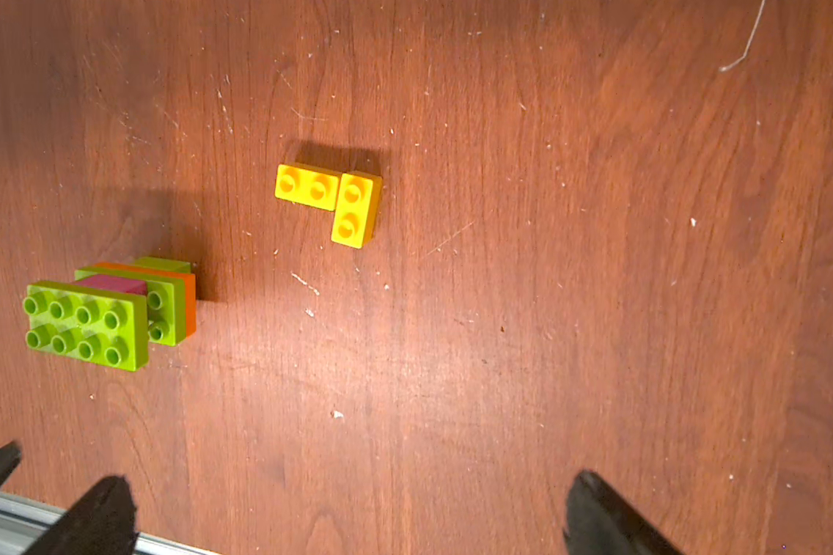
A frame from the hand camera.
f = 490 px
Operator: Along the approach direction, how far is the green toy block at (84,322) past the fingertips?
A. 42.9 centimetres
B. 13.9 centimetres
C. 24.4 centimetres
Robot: B
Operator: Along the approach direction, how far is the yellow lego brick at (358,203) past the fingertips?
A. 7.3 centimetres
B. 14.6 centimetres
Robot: B
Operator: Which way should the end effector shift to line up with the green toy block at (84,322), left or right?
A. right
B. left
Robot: B
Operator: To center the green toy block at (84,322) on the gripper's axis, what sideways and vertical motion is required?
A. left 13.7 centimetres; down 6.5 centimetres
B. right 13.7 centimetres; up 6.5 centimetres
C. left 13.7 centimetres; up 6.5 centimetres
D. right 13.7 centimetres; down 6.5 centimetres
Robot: A
